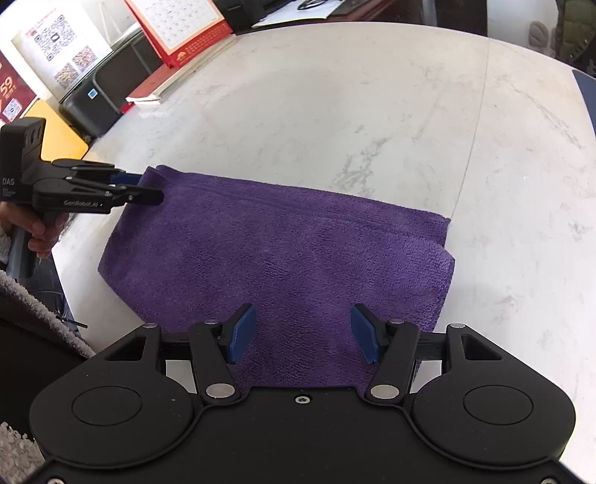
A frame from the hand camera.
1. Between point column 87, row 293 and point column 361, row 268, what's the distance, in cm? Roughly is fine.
33 centimeters
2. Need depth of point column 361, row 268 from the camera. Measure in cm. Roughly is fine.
18 centimeters
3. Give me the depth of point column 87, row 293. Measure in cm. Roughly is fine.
28 centimeters
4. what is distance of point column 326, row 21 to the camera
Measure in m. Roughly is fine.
0.52 meters
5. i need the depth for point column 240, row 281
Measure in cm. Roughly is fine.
21 centimeters
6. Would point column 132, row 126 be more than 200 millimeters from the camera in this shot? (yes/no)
yes
